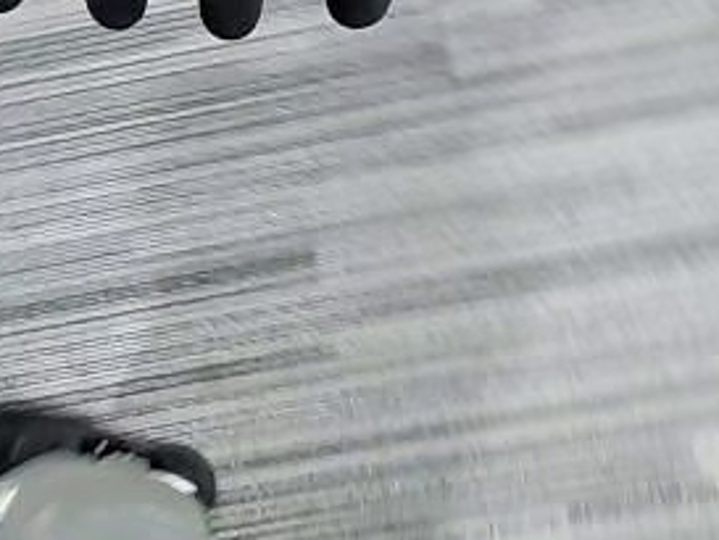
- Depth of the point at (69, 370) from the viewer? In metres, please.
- Approximately 0.587m
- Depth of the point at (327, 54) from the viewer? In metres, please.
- Approximately 0.645m
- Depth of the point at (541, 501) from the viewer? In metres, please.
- Approximately 0.603m
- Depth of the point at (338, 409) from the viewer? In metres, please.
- Approximately 0.599m
